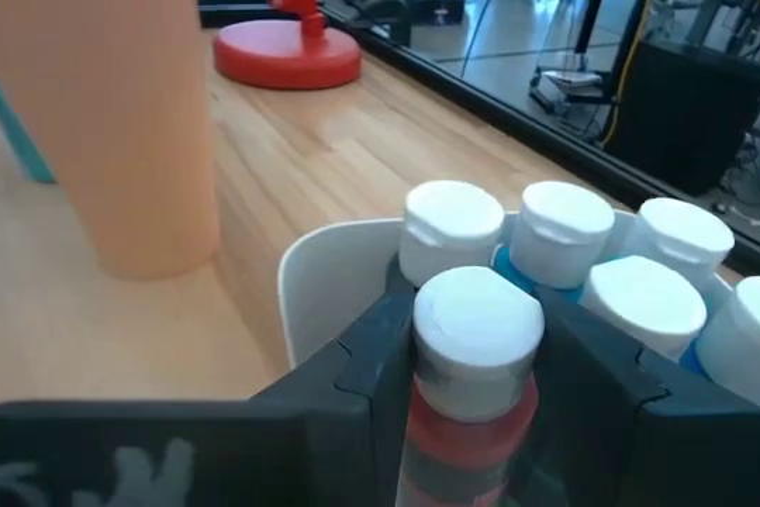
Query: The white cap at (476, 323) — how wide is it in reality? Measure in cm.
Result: 2.4 cm.
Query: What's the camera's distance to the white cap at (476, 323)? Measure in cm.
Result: 9.1 cm.
